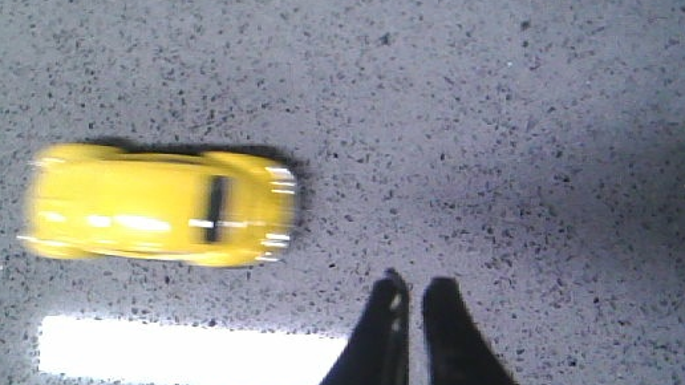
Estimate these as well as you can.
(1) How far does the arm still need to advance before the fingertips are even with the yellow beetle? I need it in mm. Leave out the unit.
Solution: 123
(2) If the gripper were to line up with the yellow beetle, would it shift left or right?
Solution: left
